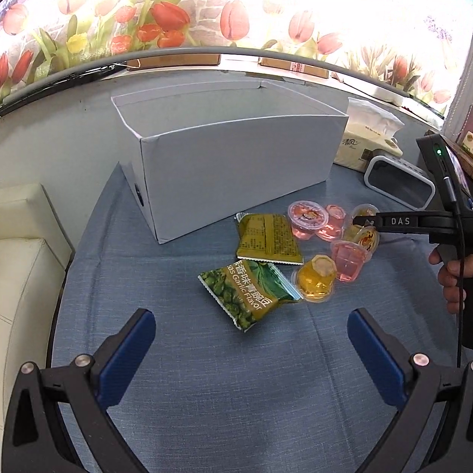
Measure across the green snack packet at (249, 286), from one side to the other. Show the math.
Actual span ≈ 5.3 cm
Opposite edges: (235, 262), (265, 314)
Apparent span = √((265 - 235)² + (314 - 262)²) = 60 px
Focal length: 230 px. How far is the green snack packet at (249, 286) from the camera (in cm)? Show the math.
Distance from the camera = focal length · actual span / apparent span = 230 · 5.3 / 60 = 20.3 cm
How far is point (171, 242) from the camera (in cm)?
24.2
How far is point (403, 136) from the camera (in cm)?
57.1
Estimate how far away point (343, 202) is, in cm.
33.9
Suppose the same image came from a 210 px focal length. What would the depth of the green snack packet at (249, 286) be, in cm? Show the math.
Distance from the camera = focal length · actual span / apparent span = 210 · 5.3 / 60 = 18.6 cm
